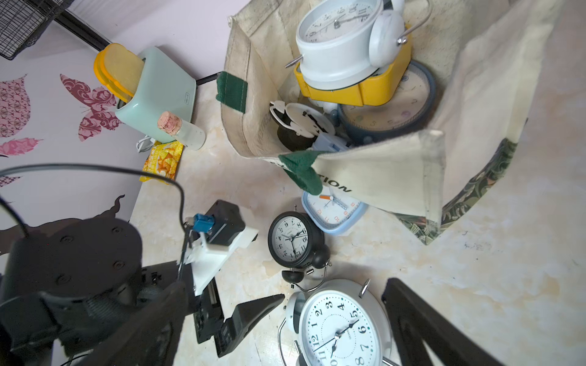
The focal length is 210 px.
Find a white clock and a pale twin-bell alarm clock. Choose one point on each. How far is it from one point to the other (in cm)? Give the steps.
White clock: at (346, 40), depth: about 21.7 cm
Pale twin-bell alarm clock: at (338, 322), depth: about 27.0 cm
Gap in the image plane: about 31.4 cm
Depth gap = 27.0 - 21.7 = 5.3 cm
Distance = sqrt(gap in the image plane^2 + depth gap^2) = sqrt(31.4^2 + 5.3^2) = 31.8 cm
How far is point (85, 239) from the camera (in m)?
0.16
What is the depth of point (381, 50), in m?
0.21
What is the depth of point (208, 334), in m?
0.23
